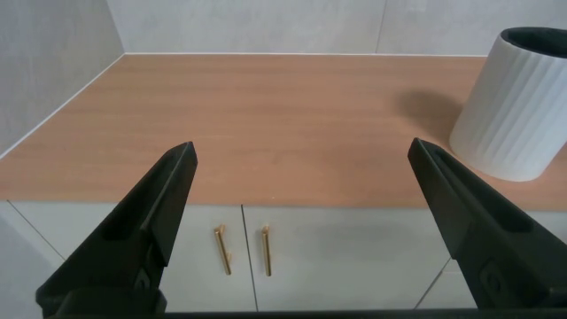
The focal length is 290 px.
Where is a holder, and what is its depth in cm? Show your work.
Pixel: (519, 101)
Edges: (491, 174), (560, 29)
Span in pixels = sqrt((560 - 491)^2 + (174 - 29)^2) = 161 px
Actual span: about 23.8 cm
Distance = focal length * actual span / span in pixels = 290 * 23.8 / 161 = 42.9 cm
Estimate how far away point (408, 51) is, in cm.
89.1
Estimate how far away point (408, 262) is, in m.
0.582
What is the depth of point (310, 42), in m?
0.877
